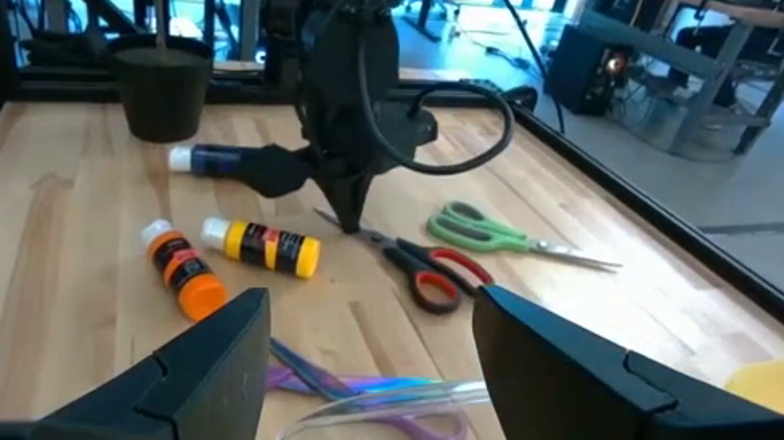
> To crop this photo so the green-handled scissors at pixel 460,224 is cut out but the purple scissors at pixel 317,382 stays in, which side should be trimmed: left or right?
Right
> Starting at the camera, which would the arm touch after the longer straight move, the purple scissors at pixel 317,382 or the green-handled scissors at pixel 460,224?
The green-handled scissors
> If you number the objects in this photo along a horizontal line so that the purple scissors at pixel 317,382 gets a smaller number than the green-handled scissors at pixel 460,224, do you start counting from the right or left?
Left
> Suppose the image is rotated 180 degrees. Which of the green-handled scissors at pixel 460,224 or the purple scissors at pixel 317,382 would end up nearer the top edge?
The purple scissors
